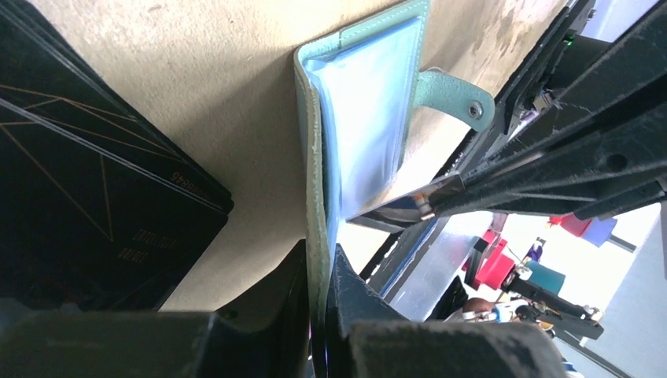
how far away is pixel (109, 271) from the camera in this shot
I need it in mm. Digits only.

89

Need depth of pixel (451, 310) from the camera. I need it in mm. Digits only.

1108

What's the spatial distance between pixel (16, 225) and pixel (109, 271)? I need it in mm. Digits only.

26

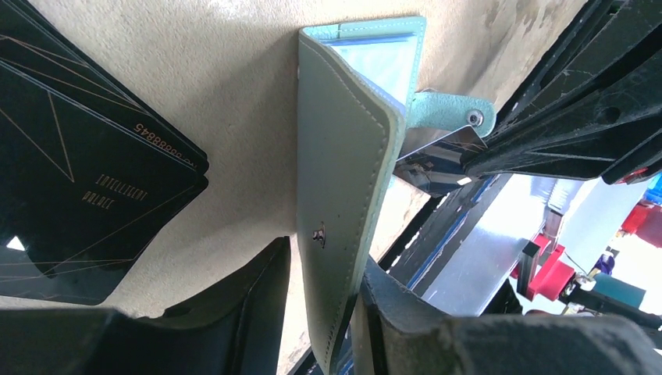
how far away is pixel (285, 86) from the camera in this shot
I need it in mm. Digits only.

135

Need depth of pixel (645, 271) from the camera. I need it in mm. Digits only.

2269

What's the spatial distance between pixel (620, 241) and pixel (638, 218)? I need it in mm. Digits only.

198

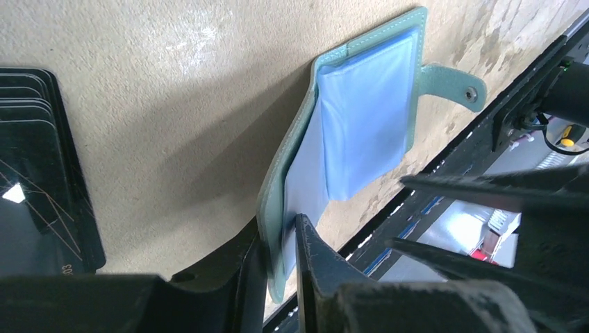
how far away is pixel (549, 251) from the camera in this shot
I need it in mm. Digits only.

153

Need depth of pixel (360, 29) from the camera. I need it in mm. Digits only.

148

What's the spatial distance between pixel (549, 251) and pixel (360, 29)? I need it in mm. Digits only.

150

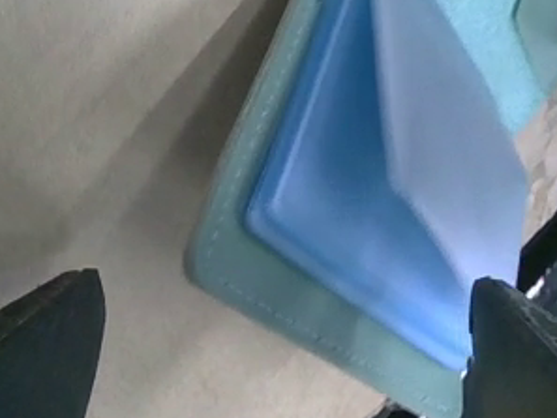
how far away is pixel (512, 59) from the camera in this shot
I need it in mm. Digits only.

210

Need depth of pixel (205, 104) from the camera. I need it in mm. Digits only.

165

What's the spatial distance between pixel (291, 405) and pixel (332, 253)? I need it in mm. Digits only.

99

